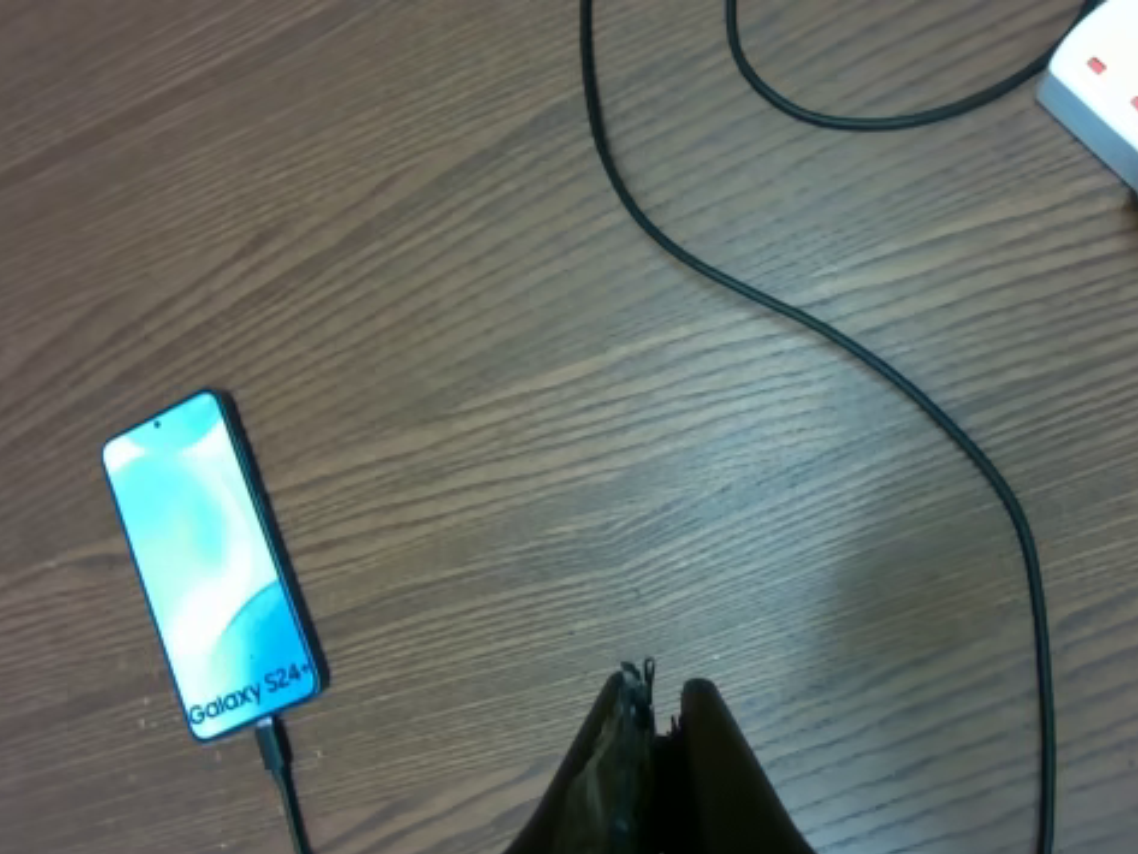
Depth reading at the phone?
A. 22.4 centimeters
B. 63.0 centimeters
C. 37.6 centimeters
C. 37.6 centimeters
Roughly how long would you say the phone is?
A. 15.8 centimeters
B. 57.3 centimeters
C. 30.1 centimeters
A. 15.8 centimeters
